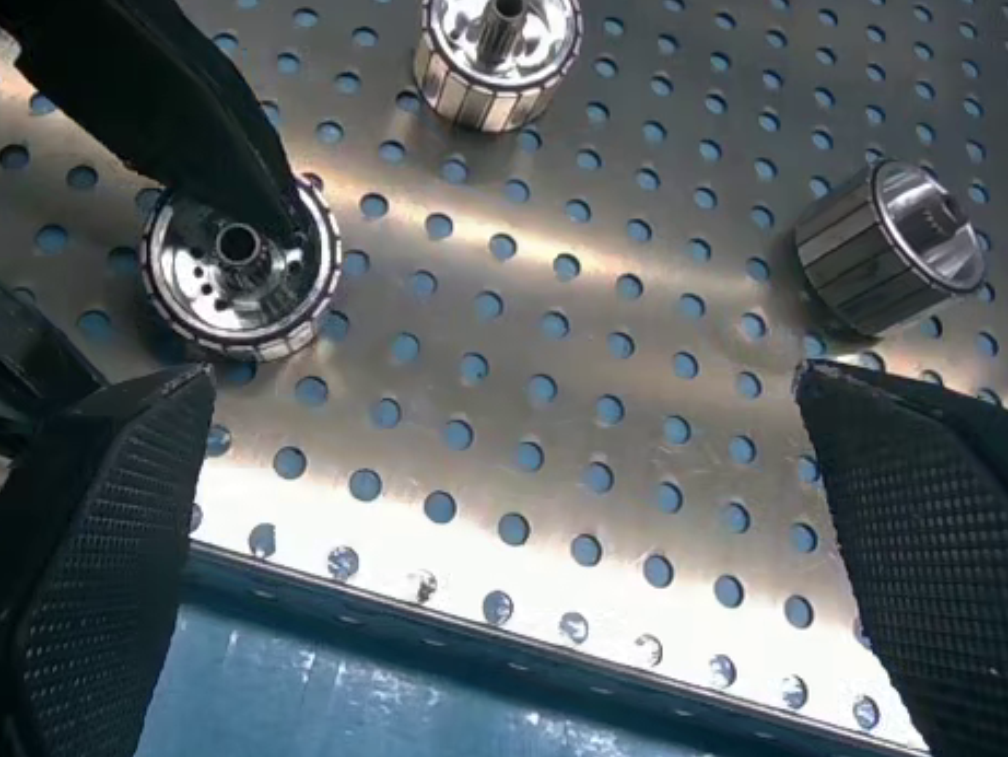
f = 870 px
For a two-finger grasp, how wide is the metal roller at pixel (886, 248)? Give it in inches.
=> 1.6
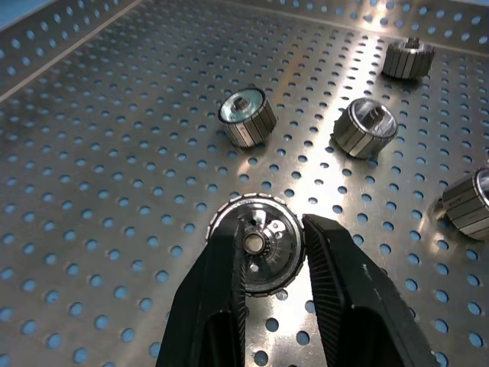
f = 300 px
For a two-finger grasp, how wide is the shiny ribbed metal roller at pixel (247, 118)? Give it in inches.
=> 1.4
